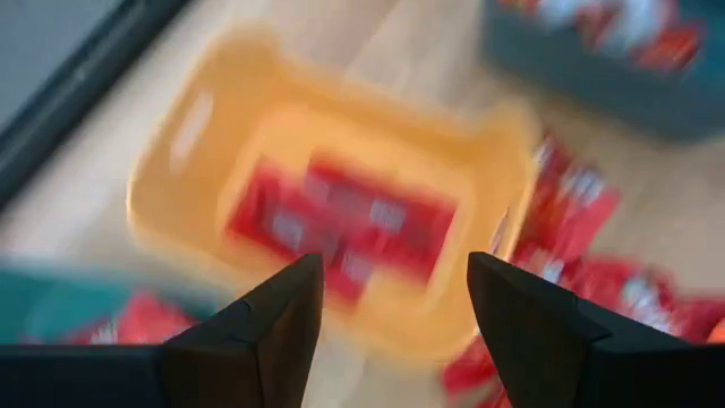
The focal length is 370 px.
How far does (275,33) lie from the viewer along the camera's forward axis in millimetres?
313

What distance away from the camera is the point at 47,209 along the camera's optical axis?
28.9cm

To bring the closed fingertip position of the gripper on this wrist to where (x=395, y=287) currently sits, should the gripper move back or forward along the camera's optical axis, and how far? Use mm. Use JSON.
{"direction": "forward", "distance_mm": 139}

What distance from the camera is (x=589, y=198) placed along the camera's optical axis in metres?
0.244

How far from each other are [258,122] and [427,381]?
22.3 centimetres

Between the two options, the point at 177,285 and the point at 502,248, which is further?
the point at 177,285

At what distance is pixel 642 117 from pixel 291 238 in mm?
257

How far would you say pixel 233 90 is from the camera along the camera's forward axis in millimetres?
255

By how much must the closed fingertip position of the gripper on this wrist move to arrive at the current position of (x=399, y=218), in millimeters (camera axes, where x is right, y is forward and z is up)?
(13, 144, 12)

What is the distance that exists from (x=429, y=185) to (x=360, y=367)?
0.438ft

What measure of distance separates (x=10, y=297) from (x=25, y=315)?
0.020 meters

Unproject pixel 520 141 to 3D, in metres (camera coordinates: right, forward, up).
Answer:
(0.083, 0.197, 0.036)

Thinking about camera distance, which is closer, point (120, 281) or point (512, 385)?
point (512, 385)

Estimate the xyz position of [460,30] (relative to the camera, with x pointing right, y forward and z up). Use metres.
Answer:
(0.078, 0.300, 0.146)

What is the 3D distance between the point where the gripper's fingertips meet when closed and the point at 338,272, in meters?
0.146

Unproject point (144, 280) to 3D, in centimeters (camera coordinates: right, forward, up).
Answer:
(-16.4, 27.0, -5.4)

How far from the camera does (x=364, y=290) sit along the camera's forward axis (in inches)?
9.73

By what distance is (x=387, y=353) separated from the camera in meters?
0.168

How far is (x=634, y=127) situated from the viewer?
267 millimetres

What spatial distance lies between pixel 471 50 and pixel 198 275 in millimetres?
274

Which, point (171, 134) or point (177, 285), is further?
point (177, 285)

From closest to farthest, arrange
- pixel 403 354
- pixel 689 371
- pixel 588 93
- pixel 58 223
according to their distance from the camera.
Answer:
pixel 689 371
pixel 403 354
pixel 588 93
pixel 58 223

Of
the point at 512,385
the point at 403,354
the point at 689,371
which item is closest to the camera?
the point at 689,371

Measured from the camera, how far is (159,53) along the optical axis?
0.317 metres

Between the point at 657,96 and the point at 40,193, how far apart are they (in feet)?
1.485

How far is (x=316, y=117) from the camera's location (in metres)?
0.281

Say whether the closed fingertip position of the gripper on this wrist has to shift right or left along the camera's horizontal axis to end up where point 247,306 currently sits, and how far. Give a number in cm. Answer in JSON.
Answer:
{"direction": "left", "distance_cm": 3.3}
